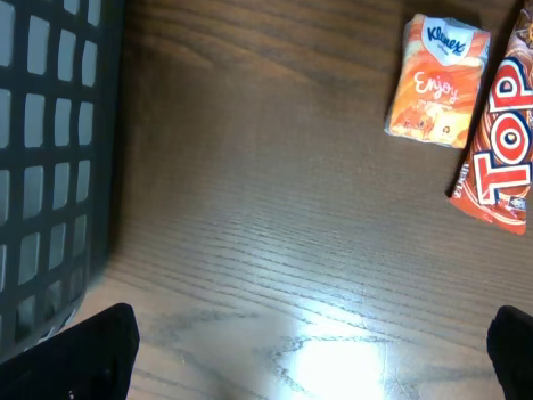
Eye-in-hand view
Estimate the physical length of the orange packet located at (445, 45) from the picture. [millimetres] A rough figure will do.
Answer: 76
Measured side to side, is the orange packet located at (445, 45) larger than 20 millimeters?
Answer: yes
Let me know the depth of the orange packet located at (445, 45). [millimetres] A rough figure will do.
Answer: 223
